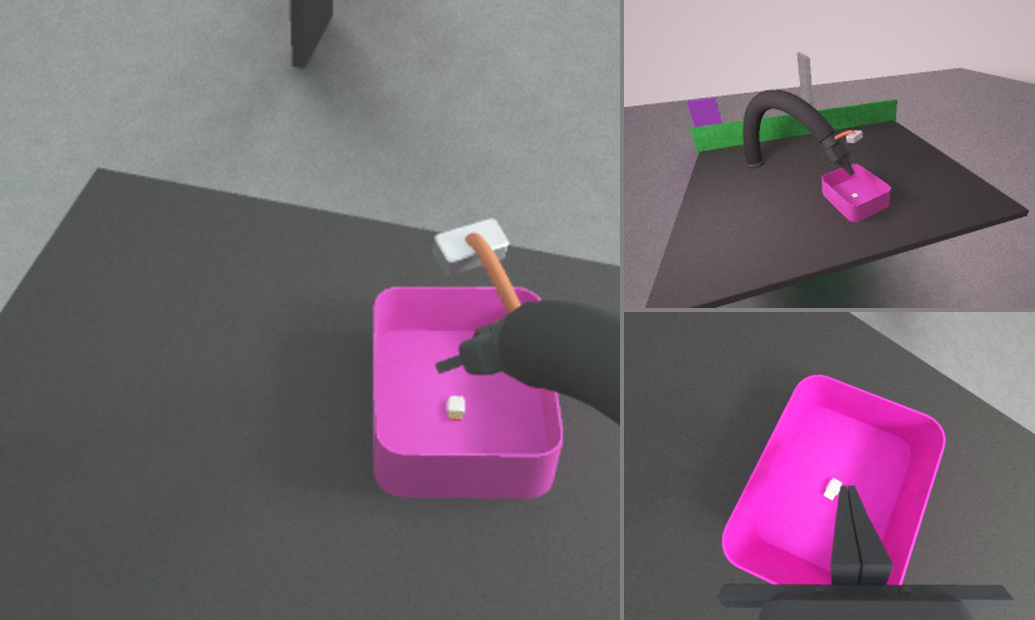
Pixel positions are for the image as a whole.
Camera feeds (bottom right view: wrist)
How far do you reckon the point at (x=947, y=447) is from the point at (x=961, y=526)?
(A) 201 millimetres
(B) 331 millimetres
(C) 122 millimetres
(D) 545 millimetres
C
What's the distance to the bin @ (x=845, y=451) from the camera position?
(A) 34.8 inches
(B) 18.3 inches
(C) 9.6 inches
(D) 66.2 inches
C
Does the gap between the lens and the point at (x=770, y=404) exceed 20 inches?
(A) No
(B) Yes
A
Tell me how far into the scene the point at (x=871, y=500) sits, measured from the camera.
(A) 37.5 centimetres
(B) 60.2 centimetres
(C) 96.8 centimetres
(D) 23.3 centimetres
D
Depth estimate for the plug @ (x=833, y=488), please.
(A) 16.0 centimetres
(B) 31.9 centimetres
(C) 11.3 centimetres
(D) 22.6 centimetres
D
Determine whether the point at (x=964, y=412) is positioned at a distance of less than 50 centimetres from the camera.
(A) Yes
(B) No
A
